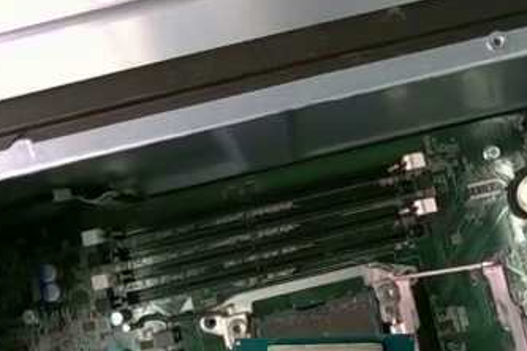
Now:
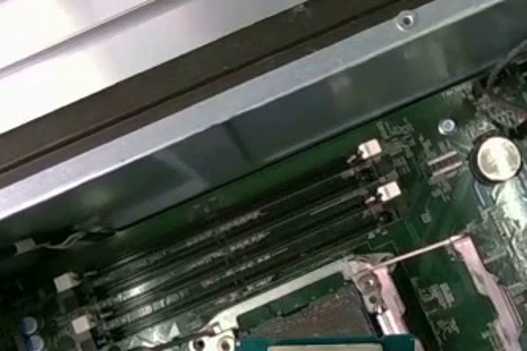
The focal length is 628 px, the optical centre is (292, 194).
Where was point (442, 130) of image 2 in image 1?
[486, 156]
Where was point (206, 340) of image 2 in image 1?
[218, 320]
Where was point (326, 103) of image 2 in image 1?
[381, 109]
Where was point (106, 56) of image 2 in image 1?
[167, 24]
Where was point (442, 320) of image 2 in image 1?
[453, 342]
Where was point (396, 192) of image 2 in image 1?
[432, 208]
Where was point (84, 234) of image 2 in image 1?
[118, 194]
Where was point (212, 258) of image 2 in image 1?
[239, 240]
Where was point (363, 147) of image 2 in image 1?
[407, 159]
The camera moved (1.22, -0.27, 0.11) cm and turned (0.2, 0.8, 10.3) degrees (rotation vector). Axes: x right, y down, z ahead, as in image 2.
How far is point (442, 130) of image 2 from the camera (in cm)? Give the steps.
In image 1: (486, 156)
Lens distortion: small
Without the rotation = (486, 156) rotated by (-0.2, -0.8, -10.3) degrees = (467, 125)
Disparity in x = 467 − 442 = 25 px
Pixels from centre = 467 − 292 = 175 px
Depth = (focal length × move right − pixels from centre × move ahead) / disparity = (628 × 1.22 − 175 × 0.11) / 25 = (766.16 − 19.25) / 25 = 746.91 / 25 = 29.9 cm
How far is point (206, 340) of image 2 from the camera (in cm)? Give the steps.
In image 1: (218, 320)
Lens distortion: small
Without the rotation = (218, 320) rotated by (-0.2, -0.8, -10.3) degrees = (233, 334)
Disparity in x = 233 − 206 = 27 px
Pixels from centre = 233 − 292 = -59 px
Depth = (focal length × move right − pixels from centre × move ahead) / disparity = (628 × 1.22 − (-59) × 0.11) / 27 = (766.16 − (-6.49)) / 27 = 772.65 / 27 = 28.6 cm
